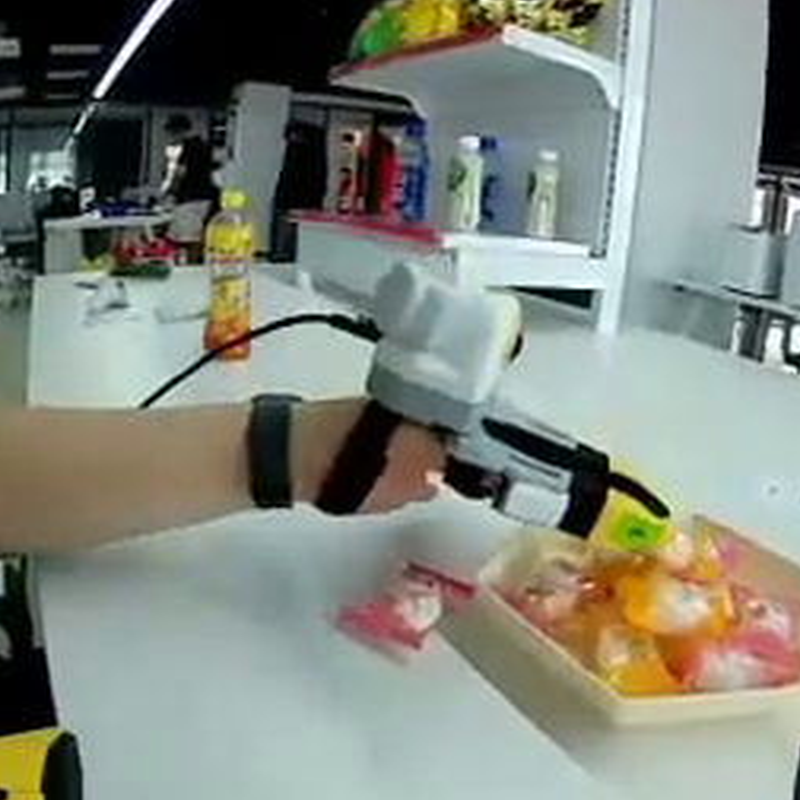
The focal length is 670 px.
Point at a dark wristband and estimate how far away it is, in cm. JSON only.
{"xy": [271, 490], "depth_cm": 36.8}
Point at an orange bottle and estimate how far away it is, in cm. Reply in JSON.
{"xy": [230, 242], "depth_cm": 79.3}
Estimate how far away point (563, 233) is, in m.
1.278
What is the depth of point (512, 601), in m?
0.349
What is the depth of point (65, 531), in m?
0.343
